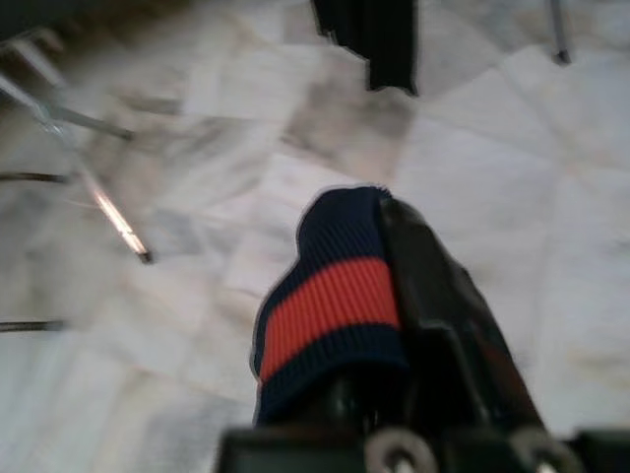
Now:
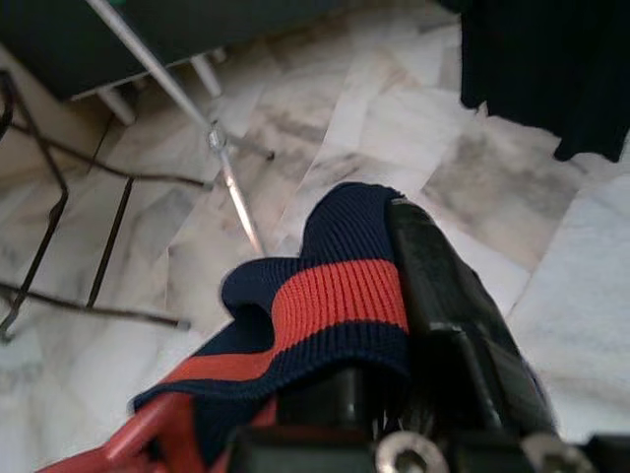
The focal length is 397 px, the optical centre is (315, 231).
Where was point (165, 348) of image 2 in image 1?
[41, 354]
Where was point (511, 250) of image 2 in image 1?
[368, 174]
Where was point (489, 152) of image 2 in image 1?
[337, 92]
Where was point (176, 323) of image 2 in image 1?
[45, 324]
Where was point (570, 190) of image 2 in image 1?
[408, 113]
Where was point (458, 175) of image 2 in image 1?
[312, 119]
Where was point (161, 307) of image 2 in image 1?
[28, 314]
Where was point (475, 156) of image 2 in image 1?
[325, 98]
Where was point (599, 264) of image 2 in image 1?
[440, 169]
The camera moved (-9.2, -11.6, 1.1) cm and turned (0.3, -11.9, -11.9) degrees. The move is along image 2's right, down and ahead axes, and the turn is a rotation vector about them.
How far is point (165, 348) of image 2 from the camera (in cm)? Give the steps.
In image 1: (41, 354)
Lens distortion: small
Without the rotation = (41, 354) rotated by (-0.3, 11.9, 11.9) degrees = (132, 298)
Shift in y = 298 - 348 = -50 px
Pixels from centre = 298 - 231 = 67 px
Depth = (focal length * move down - pixels from centre * move ahead) / shift = (397 * (-11.6) - 67 * 1.1) / (-50) = (-4605.2 - 73.7) / (-50) = -4678.9 / (-50) = 93.6 cm
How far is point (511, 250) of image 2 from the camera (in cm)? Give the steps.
In image 1: (368, 174)
Lens distortion: small
Without the rotation = (368, 174) rotated by (-0.3, 11.9, 11.9) degrees = (466, 195)
Shift in y = 195 - 250 = -55 px
Pixels from centre = 195 - 231 = -36 px
Depth = (focal length * move down - pixels from centre * move ahead) / shift = (397 * (-11.6) - (-36) * 1.1) / (-55) = (-4605.2 - (-39.6)) / (-55) = -4565.6 / (-55) = 83.0 cm
